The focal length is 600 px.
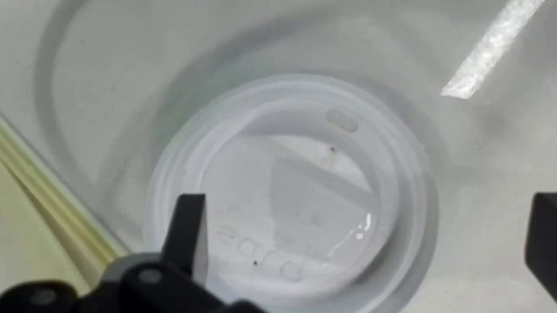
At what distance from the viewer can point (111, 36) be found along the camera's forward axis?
0.193 m

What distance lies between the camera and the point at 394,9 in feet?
0.625

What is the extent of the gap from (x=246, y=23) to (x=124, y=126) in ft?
0.176

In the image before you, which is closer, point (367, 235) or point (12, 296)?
point (12, 296)

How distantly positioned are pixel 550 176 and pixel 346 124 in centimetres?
7.1

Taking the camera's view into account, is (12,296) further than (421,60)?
No

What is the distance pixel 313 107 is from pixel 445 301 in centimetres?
8.5

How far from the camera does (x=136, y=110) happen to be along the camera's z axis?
199 mm

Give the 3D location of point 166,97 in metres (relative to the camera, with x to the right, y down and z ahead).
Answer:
(-0.037, -0.020, 0.198)

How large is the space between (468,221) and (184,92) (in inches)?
4.17

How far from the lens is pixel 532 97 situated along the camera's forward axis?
19.8 centimetres

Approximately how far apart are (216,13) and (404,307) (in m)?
0.122

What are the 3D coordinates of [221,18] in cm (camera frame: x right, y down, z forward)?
(-1.9, -4.4, 19.1)

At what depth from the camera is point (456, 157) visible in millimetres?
203

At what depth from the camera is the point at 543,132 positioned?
0.659ft

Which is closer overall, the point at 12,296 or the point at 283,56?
the point at 12,296

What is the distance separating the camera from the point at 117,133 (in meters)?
0.201

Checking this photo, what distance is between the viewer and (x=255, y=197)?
20.7 centimetres

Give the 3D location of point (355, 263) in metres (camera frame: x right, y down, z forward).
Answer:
(0.027, 0.037, 0.213)

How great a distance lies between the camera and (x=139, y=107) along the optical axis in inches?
7.82

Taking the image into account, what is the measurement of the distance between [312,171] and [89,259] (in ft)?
0.274
